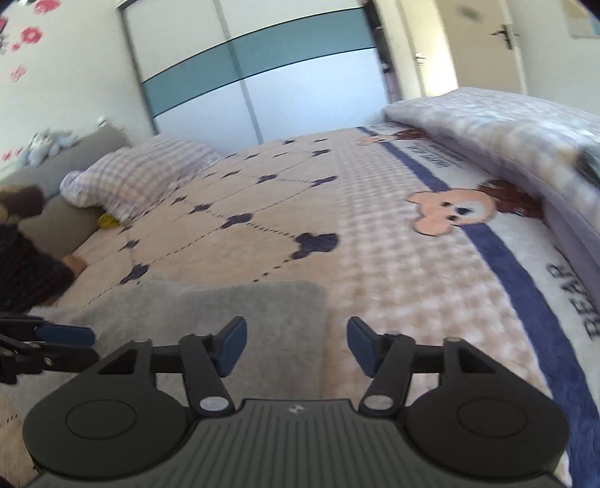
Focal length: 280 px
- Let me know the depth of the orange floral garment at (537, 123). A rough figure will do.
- Orange floral garment not visible
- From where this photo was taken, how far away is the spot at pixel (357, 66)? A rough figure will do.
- 141 cm
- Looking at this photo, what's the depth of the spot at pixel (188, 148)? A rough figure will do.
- 118 cm
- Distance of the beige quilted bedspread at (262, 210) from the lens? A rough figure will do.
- 51 cm
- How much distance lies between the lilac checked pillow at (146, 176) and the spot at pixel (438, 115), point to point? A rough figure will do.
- 94 cm
